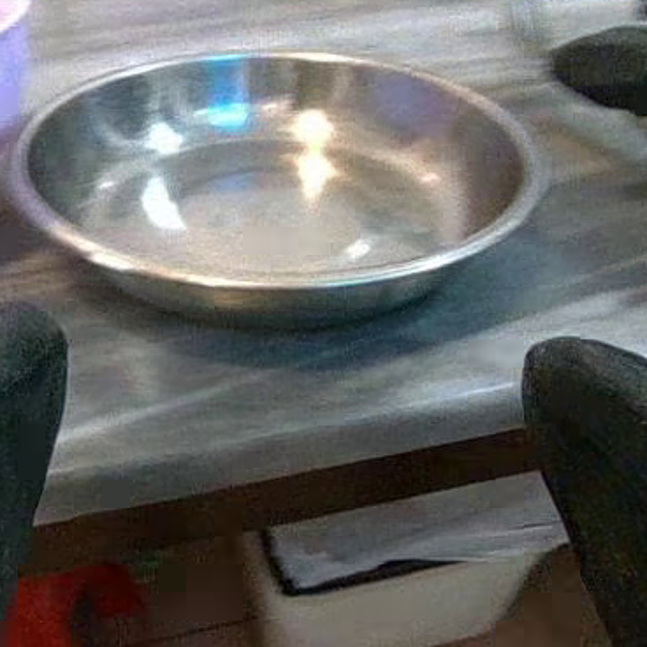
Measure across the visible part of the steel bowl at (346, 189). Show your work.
Real size ≈ 14.7 cm
Opposite edges: (9, 189), (544, 189)
Size in pixels = 544 − 9 = 535 px
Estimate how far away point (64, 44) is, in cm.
39.7
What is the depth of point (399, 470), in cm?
18.9
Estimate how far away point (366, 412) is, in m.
0.180
